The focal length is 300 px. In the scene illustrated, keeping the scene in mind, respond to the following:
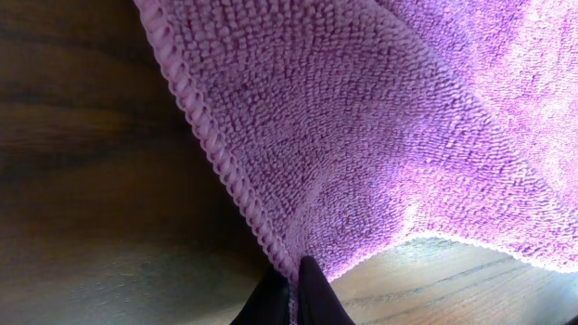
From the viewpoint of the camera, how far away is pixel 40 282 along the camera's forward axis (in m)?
0.064

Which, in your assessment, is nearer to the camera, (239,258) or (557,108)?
(239,258)

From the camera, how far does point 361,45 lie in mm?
81

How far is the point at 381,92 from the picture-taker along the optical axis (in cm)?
8.9

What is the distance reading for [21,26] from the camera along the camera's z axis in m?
0.051

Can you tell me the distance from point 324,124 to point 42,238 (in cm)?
7.0

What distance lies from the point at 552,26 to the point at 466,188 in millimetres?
80

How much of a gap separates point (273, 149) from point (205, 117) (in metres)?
0.020

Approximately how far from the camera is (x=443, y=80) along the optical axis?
0.097 m

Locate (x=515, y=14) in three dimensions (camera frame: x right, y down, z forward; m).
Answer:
(0.086, -0.056, 0.113)

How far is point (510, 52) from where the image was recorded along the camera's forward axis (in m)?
0.118

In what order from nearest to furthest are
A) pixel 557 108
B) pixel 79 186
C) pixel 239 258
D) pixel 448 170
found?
pixel 79 186
pixel 239 258
pixel 448 170
pixel 557 108

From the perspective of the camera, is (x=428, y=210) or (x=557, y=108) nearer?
(x=428, y=210)

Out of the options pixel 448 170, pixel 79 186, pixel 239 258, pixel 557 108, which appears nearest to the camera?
pixel 79 186

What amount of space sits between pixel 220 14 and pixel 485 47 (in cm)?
9.9

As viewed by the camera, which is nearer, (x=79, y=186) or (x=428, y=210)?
(x=79, y=186)

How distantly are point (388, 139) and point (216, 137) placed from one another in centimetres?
5.5

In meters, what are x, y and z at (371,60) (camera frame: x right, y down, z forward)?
(0.023, -0.028, 0.084)

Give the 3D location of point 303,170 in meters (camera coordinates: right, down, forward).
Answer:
(0.004, 0.002, 0.086)

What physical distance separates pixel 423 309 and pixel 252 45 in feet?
0.485

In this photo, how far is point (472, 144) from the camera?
4.46 inches

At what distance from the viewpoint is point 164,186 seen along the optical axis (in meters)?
0.071

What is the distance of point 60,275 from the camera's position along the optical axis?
65mm
